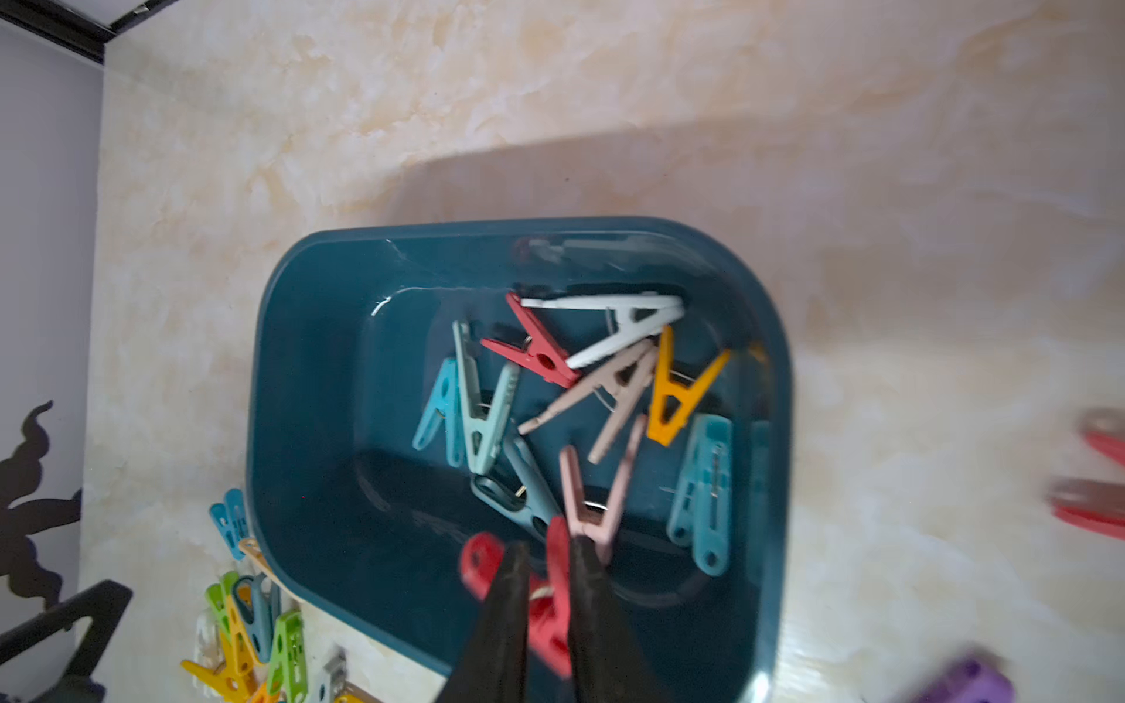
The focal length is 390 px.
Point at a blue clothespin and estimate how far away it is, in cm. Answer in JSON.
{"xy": [701, 504], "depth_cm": 15.9}
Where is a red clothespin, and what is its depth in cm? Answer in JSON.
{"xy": [545, 357], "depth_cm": 20.3}
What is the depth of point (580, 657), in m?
0.070
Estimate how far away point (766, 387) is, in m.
0.119
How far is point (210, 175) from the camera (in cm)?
35.5
